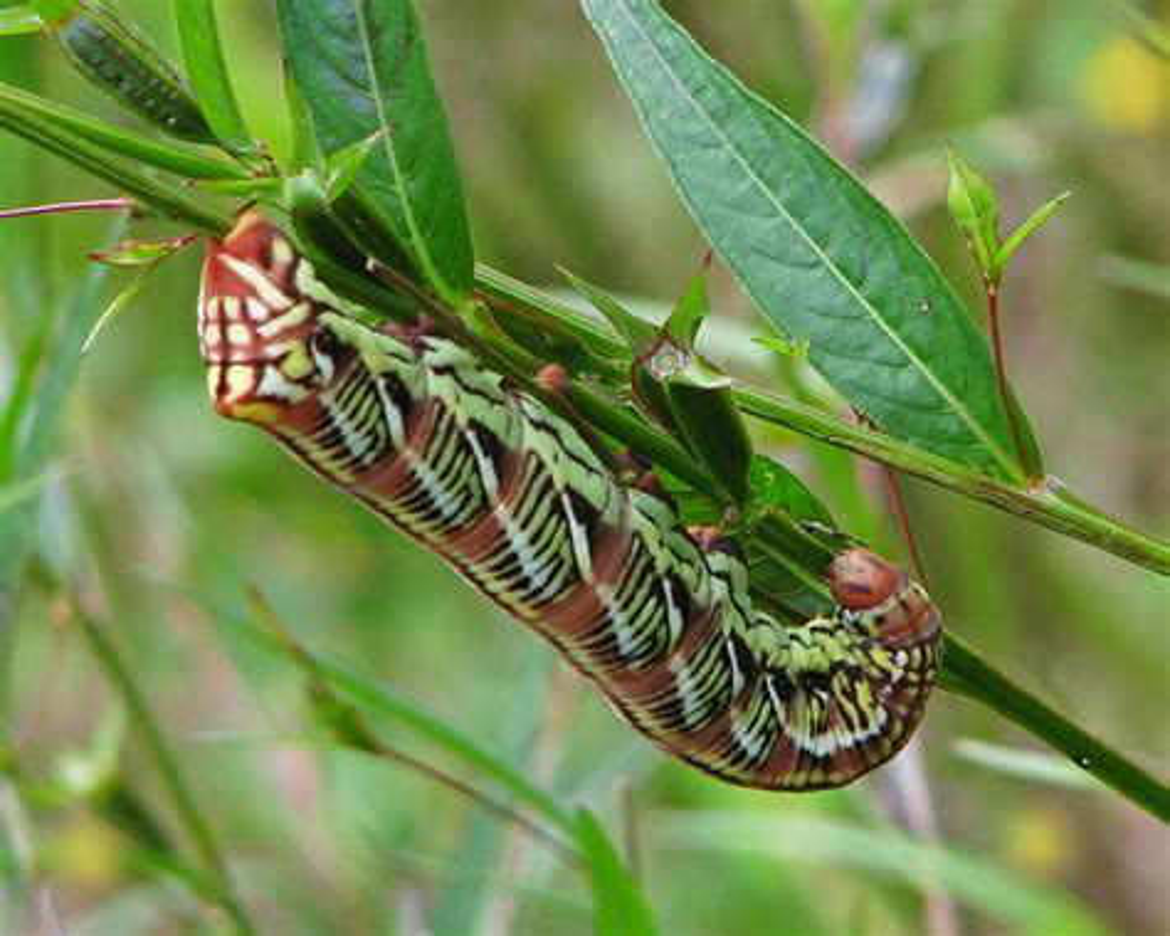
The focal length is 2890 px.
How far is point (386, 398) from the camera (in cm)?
24.3
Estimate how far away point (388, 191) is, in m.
0.22
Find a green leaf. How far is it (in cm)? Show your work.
Pixel: (973, 211)
Endpoints: (951, 146), (993, 277)
Size in pixels = sqrt((993 - 951)^2 + (277 - 146)^2) = 138 px
True size ≈ 1.0 cm
Depth = focal length * true size / size in pixels = 2890 * 1.0 / 138 = 20.9 cm
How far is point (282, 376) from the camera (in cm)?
23.4
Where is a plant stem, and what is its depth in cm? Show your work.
Pixel: (1003, 374)
Endpoints: (986, 280), (1025, 477)
Size in pixels = sqrt((1025 - 986)^2 + (477 - 280)^2) = 201 px
True size ≈ 1.5 cm
Depth = focal length * true size / size in pixels = 2890 * 1.5 / 201 = 21.6 cm
